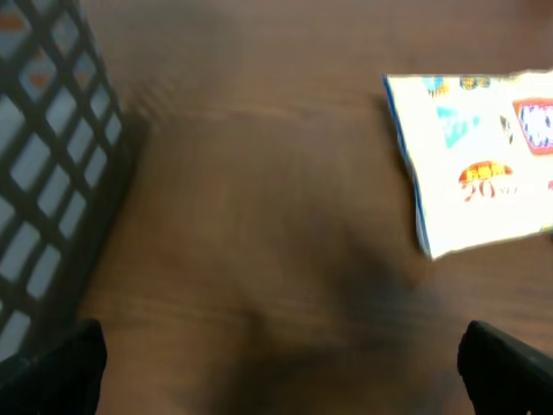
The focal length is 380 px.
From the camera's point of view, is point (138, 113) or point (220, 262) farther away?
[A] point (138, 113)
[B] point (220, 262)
A
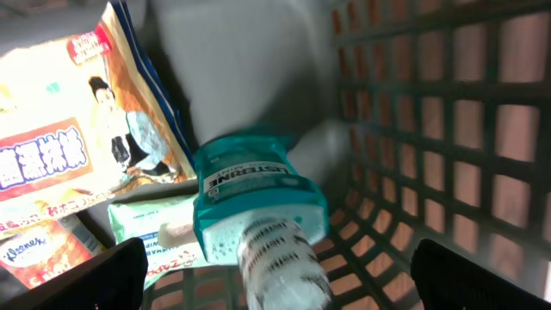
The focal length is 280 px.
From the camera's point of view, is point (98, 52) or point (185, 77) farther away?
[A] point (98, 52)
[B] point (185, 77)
B
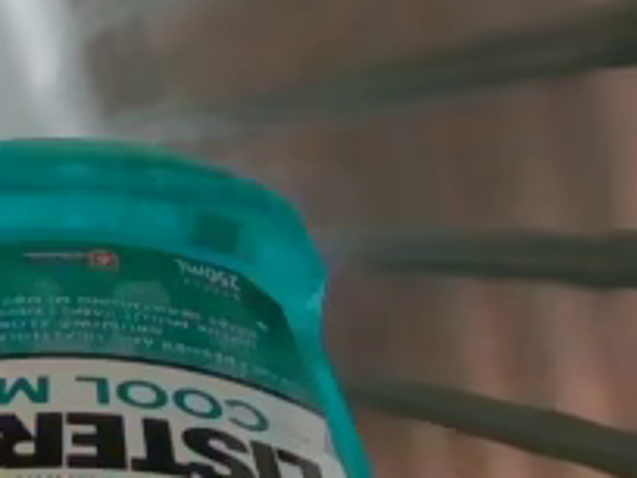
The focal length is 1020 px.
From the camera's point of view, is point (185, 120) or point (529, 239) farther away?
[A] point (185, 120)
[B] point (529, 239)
A
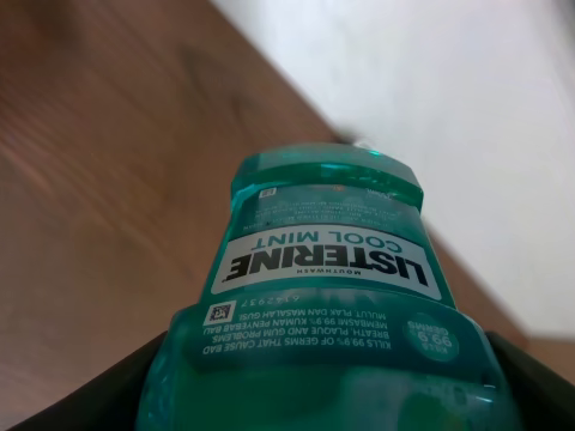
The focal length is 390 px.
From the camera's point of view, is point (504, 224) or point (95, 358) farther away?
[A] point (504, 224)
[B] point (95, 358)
A
